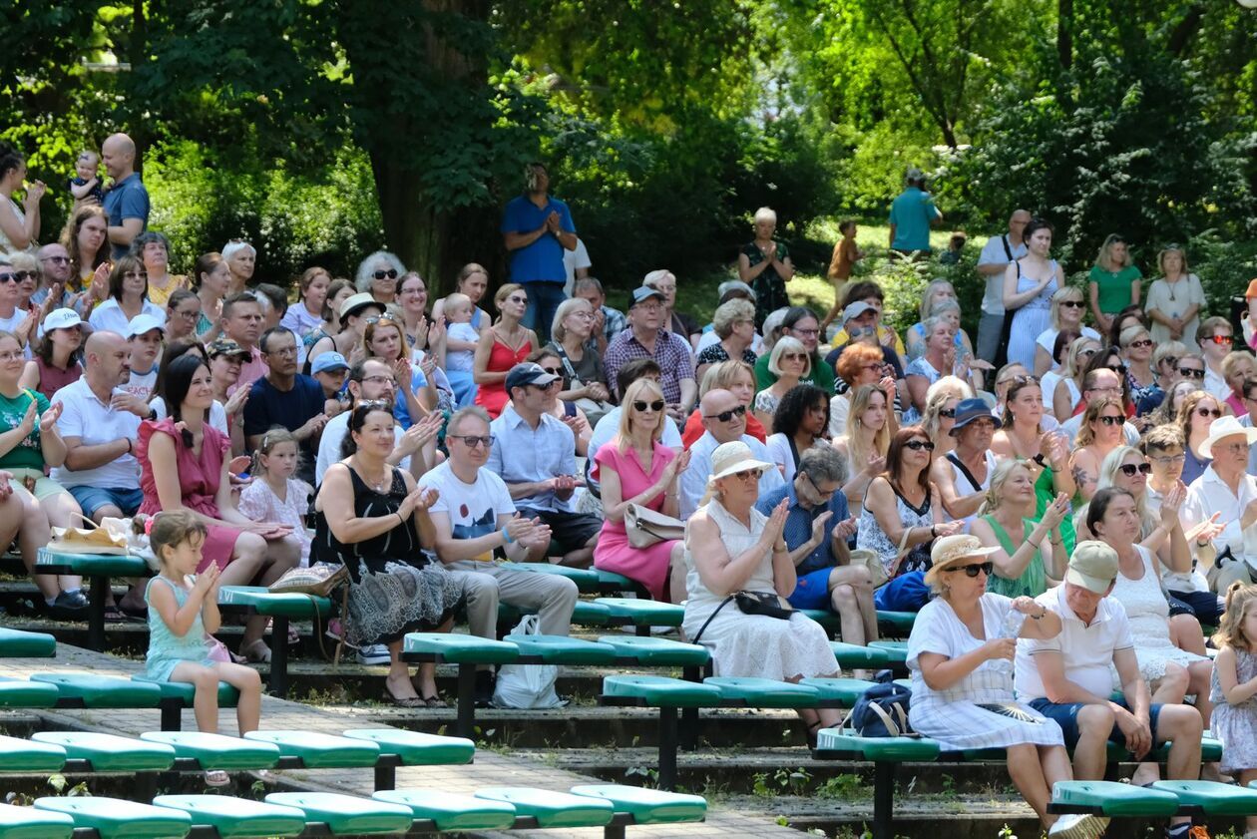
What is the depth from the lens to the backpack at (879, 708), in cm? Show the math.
Edge pixels: (884, 671), (884, 737)
Physical size parallel to the image plane ≈ 26.7 cm
Size in the image = 737 − 671 = 66 px
Focal length ≈ 3980 px
Depth = focal length × physical size ÷ size in the image = 3980 × 26.7 ÷ 66 = 1610.1 cm
